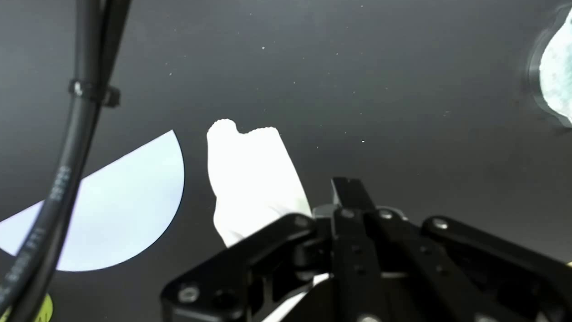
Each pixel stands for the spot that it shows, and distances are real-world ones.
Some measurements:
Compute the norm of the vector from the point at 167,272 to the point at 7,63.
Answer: approx. 315 mm
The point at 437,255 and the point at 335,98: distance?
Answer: approx. 384 mm
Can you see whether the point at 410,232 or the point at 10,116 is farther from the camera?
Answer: the point at 10,116
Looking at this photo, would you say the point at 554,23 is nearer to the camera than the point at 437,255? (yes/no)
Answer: no
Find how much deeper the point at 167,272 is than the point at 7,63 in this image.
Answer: approx. 79 mm
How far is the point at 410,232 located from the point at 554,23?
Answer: approx. 580 mm
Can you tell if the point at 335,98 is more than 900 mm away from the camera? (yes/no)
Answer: no
